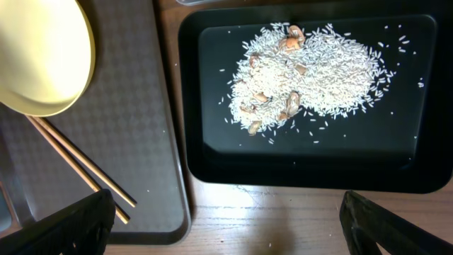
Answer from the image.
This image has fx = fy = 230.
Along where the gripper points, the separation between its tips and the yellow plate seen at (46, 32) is 0.246 metres.
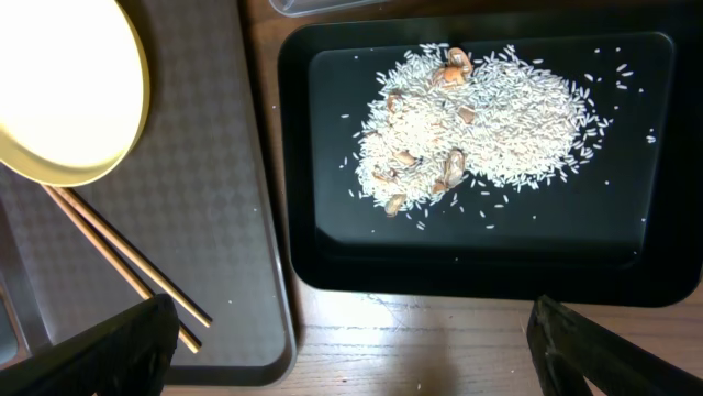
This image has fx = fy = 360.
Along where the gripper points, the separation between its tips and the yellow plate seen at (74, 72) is 0.244 metres.
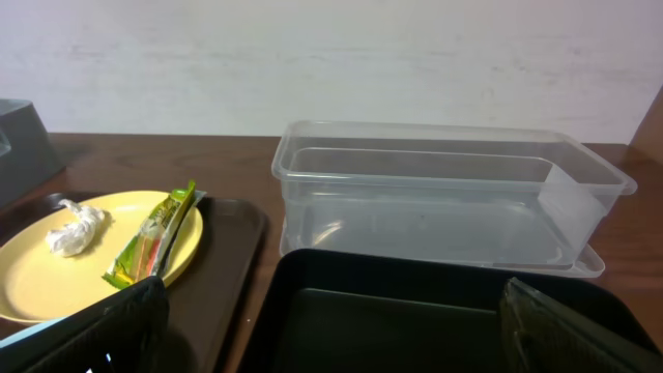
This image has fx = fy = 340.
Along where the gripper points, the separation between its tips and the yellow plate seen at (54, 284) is 0.164 metres.
